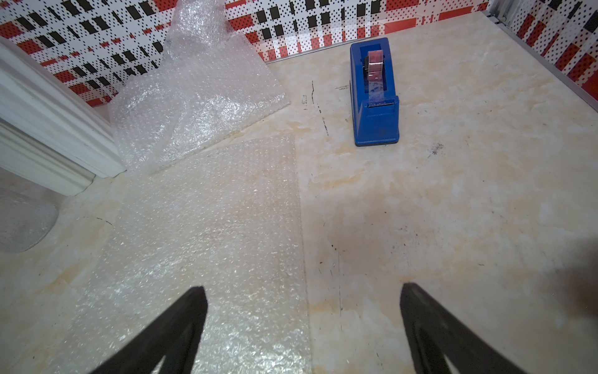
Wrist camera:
Is the blue tape dispenser positioned less than 61 cm from the arm's fingertips? Answer in JSON.
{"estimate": true}
What is the Euclidean distance from the gripper fingertips to the crumpled sheet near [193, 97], in centimeters? Answer in JSON.
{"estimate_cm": 37.3}
